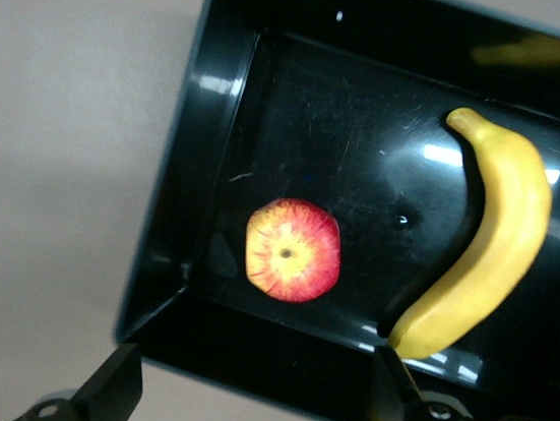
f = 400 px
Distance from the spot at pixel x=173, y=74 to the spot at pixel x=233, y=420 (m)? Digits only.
0.296
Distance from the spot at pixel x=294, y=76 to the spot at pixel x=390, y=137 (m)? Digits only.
0.089
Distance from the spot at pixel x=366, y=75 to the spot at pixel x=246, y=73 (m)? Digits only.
0.093
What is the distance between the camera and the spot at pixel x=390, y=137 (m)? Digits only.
0.305
